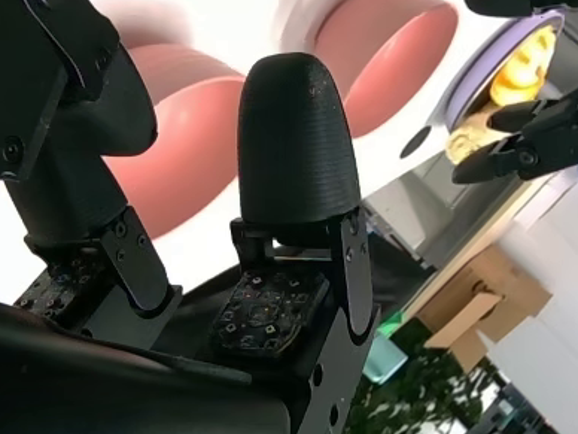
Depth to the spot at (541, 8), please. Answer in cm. 29.5 centimetres
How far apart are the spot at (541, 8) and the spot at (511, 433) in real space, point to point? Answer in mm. 4484 millimetres
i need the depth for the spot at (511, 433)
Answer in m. 4.162 metres
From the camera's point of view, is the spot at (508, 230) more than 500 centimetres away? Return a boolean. false
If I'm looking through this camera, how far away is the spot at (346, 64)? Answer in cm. 39.9 centimetres
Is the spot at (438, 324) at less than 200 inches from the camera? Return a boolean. true
